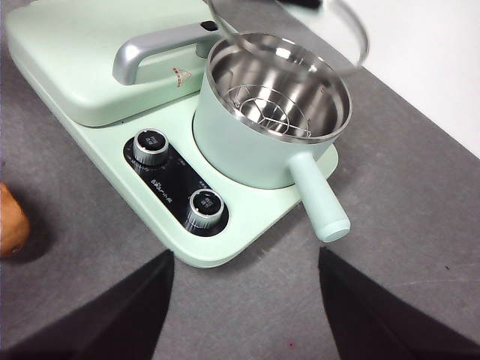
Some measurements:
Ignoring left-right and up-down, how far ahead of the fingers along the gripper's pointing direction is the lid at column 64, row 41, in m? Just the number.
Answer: 0.281
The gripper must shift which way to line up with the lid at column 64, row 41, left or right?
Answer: left
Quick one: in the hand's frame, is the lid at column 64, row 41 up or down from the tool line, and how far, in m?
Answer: 0.078 up
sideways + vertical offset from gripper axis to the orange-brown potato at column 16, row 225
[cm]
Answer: 19.2 to the left, then 6.7 down
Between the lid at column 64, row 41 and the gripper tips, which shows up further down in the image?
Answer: the gripper tips
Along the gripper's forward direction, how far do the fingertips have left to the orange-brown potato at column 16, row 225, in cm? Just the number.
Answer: 14.6
